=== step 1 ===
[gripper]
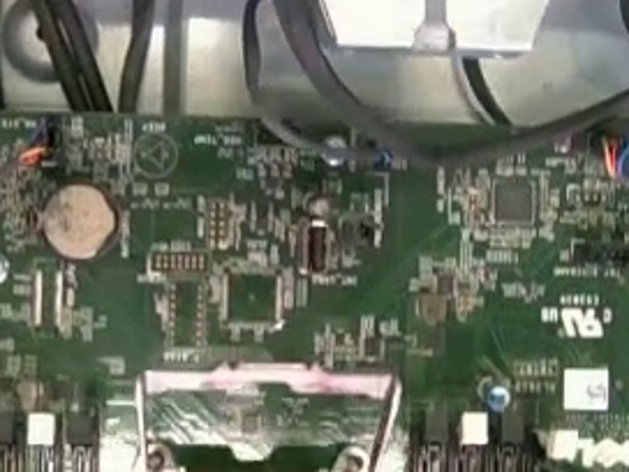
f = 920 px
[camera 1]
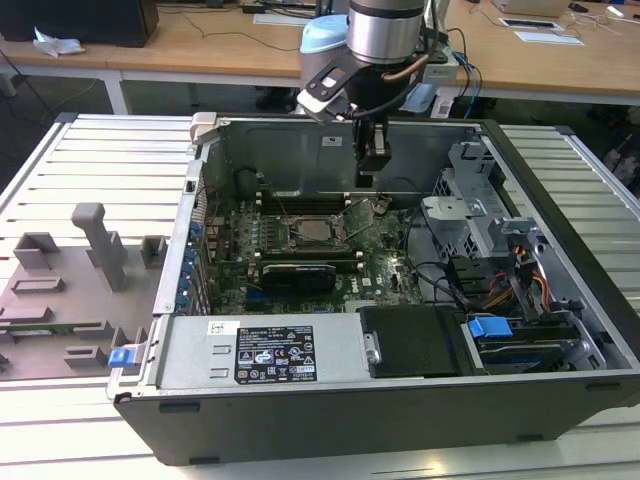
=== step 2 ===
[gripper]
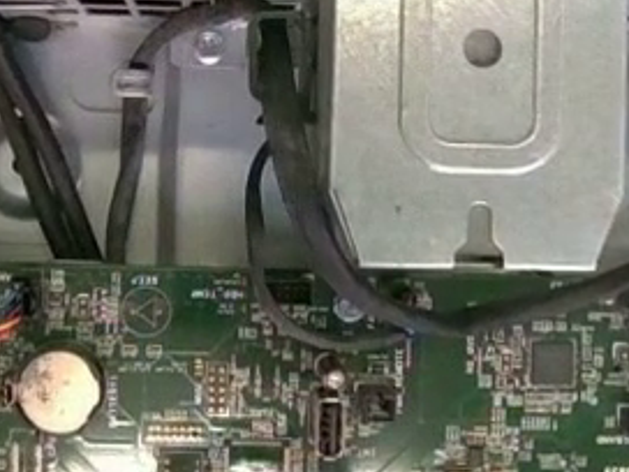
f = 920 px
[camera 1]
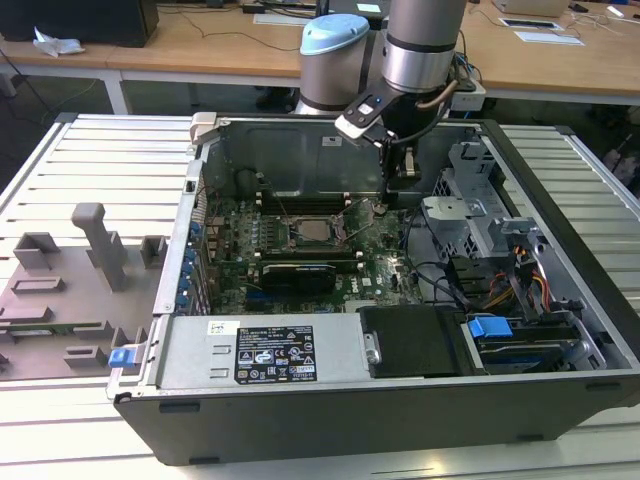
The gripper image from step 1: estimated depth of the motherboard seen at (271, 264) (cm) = 26
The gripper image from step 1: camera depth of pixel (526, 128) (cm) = 27
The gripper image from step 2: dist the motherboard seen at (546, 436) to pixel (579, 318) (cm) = 3
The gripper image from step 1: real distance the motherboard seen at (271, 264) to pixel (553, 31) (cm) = 11
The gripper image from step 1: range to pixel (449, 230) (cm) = 26
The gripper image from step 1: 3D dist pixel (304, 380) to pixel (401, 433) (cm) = 3
